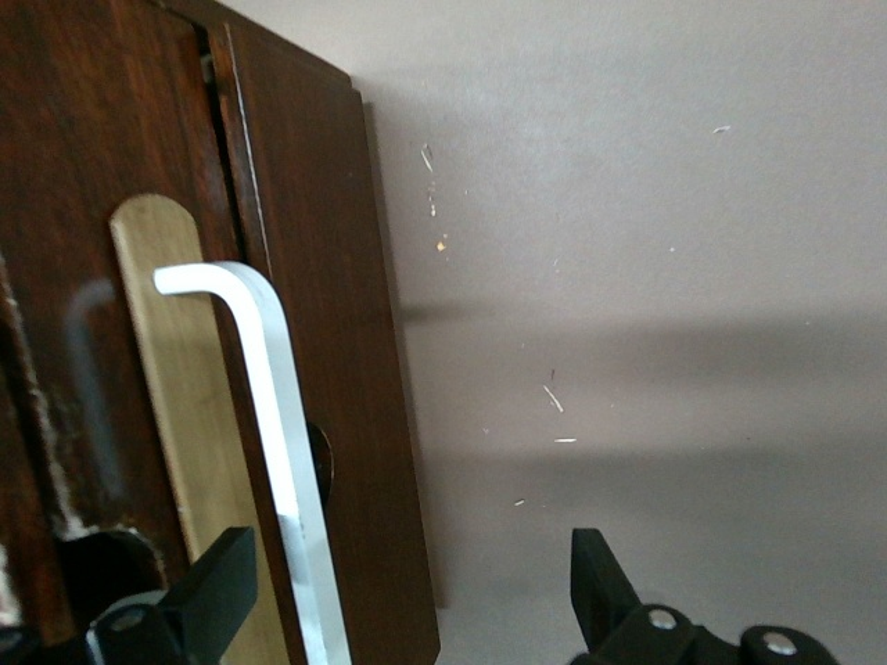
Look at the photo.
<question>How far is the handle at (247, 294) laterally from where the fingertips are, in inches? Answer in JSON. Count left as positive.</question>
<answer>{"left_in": 1.7}</answer>
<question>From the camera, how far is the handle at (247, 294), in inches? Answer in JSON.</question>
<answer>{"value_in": 5.5}</answer>
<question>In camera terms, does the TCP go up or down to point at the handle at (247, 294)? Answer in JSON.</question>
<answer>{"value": "up"}</answer>
